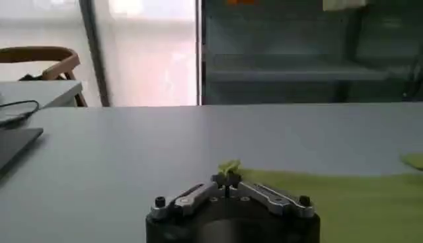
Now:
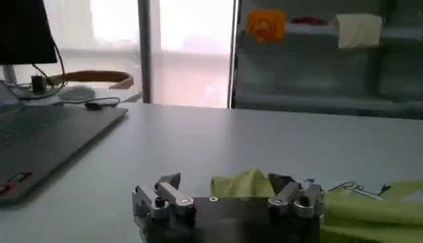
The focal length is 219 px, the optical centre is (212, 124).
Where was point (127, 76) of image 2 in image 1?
[71, 54]
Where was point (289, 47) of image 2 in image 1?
[262, 10]
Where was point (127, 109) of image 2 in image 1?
[41, 130]
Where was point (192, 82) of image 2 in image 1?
[153, 56]
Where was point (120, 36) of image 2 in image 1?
[52, 0]
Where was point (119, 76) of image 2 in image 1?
[61, 53]
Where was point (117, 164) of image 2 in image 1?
out of view
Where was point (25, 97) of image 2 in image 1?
out of view
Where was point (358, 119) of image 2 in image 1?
[363, 107]
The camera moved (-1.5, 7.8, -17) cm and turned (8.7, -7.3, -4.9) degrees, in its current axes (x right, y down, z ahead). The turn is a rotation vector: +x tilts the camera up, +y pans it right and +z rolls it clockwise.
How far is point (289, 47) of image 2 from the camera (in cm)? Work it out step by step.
Match in image 1: (262, 10)
Lens distortion: small
Corrected for the turn = (262, 10) rotated by (-8.7, 7.3, 4.9) degrees = (296, 52)
Parallax in x = 296 - 289 = 7 px, too small to triangulate
Depth by eye ≈ 142.9 cm
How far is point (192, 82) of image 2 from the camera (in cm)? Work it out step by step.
Match in image 1: (153, 56)
Lens distortion: small
Corrected for the turn = (153, 56) rotated by (-8.7, 7.3, 4.9) degrees = (188, 89)
Parallax in y = 89 - 82 = 7 px, too small to triangulate
Depth by eye ≈ 177.0 cm
